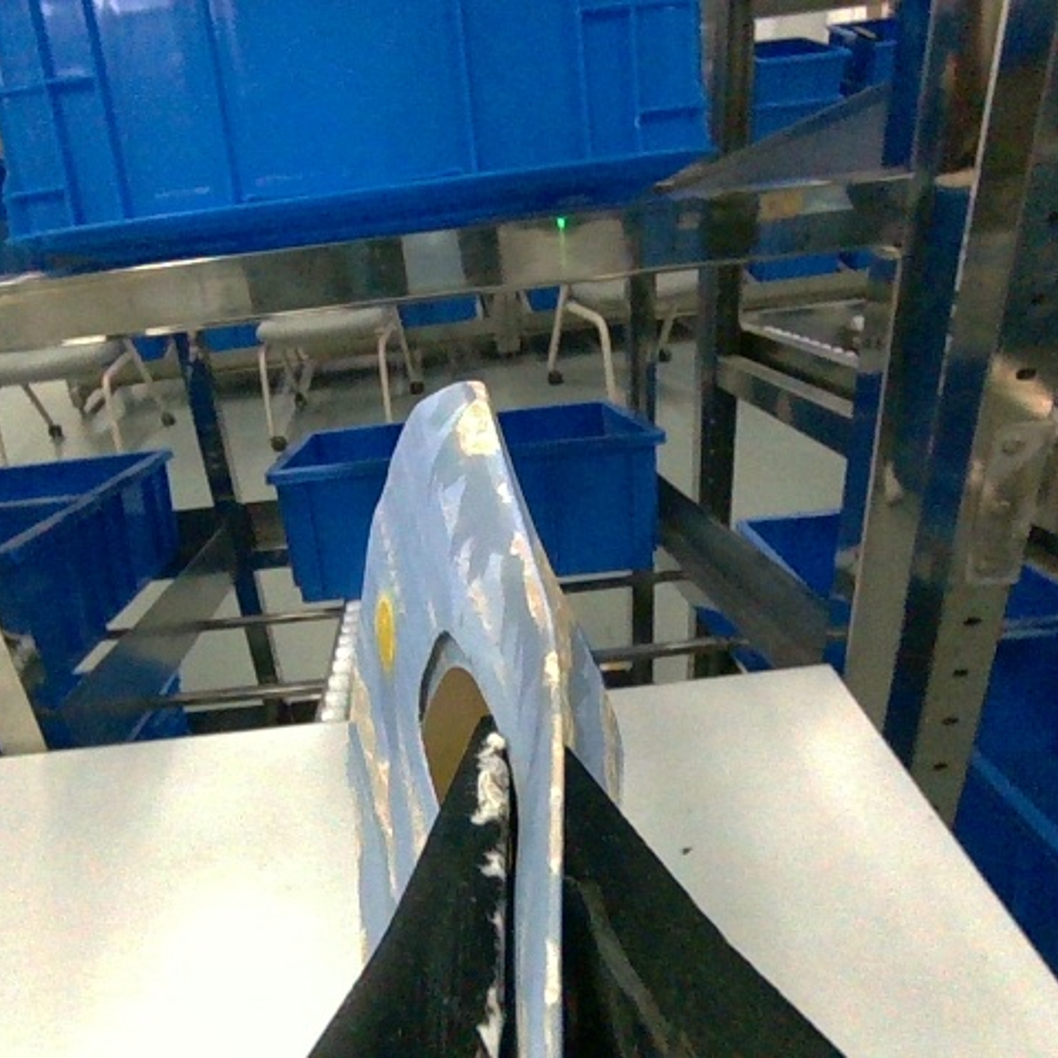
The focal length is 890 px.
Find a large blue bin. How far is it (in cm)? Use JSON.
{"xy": [170, 126], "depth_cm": 50.4}
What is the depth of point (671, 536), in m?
1.193
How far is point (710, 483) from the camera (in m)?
1.335
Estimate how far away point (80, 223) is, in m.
0.516
